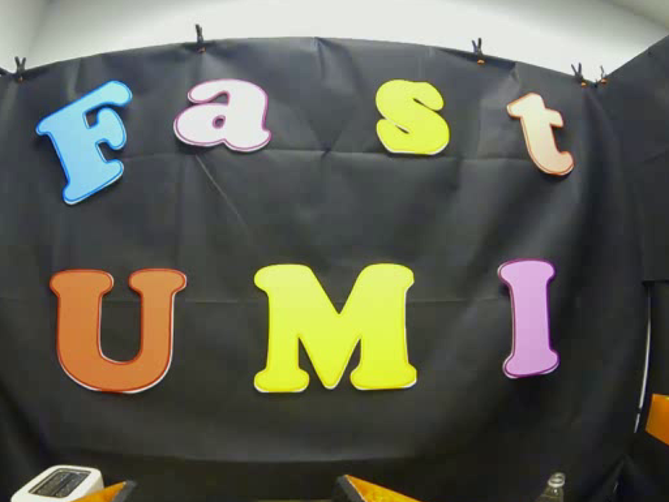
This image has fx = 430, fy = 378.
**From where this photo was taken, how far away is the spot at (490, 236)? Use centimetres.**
about 86.8 centimetres

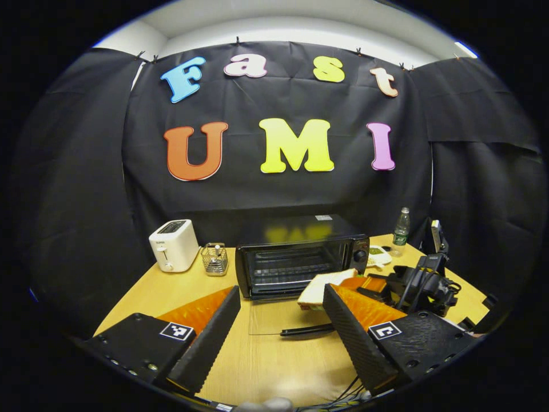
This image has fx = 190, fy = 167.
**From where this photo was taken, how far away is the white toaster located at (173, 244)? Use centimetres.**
about 49.7 centimetres

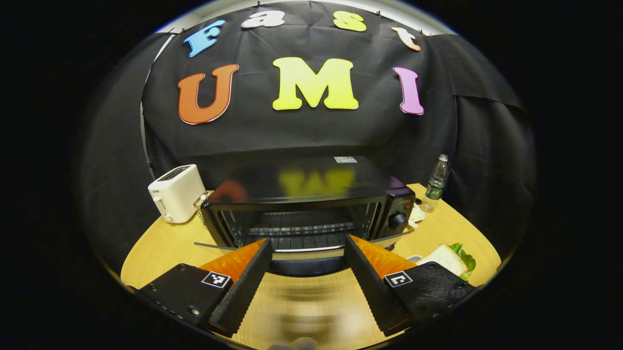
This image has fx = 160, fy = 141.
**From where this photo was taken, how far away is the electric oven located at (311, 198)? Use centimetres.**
about 18.2 centimetres

